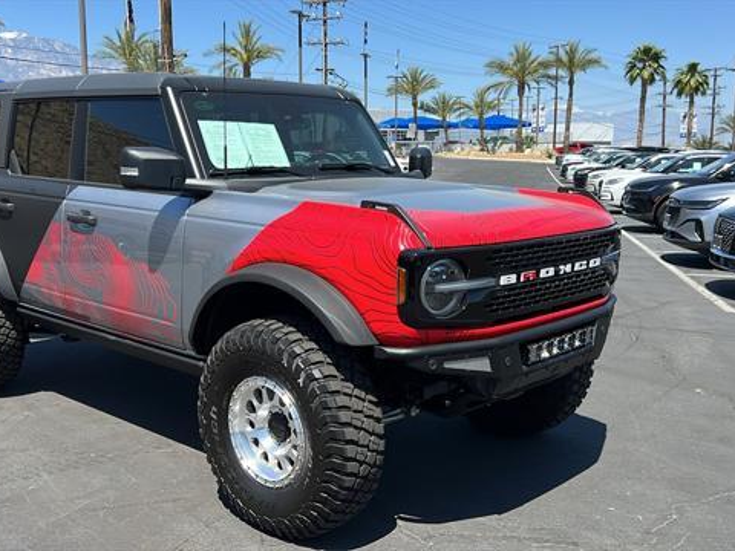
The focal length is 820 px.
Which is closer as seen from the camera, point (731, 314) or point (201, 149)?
point (201, 149)

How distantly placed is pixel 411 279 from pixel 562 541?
138cm

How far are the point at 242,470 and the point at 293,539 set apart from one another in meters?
0.37

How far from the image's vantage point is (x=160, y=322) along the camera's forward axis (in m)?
4.00

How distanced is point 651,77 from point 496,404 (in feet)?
212

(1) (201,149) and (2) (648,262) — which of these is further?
(2) (648,262)

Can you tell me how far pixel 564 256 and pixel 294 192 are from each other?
1.25 metres

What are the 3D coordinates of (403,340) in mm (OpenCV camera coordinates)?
(136, 247, 3098)

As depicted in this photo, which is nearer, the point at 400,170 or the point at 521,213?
the point at 521,213

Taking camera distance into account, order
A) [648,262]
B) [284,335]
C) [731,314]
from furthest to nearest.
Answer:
[648,262] → [731,314] → [284,335]

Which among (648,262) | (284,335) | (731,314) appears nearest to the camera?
(284,335)

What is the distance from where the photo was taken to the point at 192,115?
4066 millimetres

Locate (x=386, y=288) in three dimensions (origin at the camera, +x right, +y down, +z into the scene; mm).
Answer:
(72, 49, 3071)

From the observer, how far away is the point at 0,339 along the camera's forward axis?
4.95 metres

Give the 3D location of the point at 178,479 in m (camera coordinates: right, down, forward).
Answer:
(-0.94, 1.01, 4.01)

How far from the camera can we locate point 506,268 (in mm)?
3316

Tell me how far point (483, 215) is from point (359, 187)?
2.79ft

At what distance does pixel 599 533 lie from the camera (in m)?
3.56

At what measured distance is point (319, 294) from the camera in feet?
10.4

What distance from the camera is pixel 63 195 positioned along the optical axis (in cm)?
449

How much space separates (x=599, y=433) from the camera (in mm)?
4832

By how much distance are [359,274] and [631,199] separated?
1388cm

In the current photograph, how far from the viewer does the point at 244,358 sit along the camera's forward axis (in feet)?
11.2
